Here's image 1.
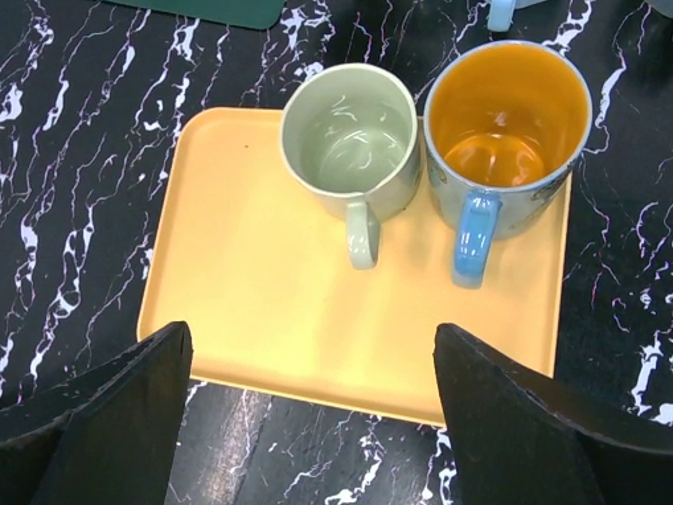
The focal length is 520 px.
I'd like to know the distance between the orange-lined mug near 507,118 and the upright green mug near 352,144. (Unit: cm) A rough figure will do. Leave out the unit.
11

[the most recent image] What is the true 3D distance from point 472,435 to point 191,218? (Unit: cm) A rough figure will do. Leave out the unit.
35

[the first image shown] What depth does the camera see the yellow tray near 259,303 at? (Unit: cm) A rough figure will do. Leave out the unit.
40

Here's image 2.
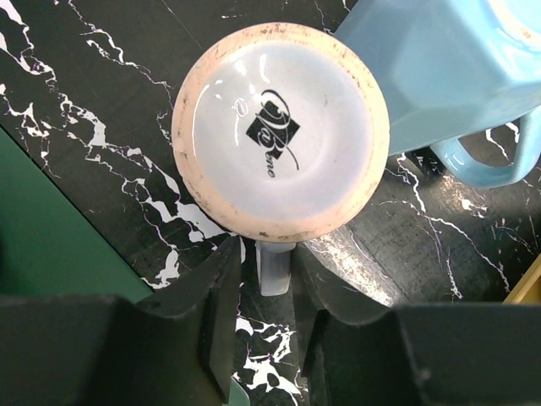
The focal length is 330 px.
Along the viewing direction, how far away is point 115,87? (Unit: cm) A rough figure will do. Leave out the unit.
18

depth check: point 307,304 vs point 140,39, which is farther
point 140,39

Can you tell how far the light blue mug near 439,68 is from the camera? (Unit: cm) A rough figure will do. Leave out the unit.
10

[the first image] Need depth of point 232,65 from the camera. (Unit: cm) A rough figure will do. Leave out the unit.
45

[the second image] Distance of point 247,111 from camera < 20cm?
yes

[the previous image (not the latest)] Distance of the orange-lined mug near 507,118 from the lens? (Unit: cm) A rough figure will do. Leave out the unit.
35

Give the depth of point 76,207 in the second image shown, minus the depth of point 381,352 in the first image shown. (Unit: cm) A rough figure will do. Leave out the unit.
-19

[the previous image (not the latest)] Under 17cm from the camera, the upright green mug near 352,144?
no

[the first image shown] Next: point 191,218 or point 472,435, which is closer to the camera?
point 472,435

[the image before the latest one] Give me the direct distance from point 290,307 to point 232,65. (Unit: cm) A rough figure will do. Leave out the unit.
22

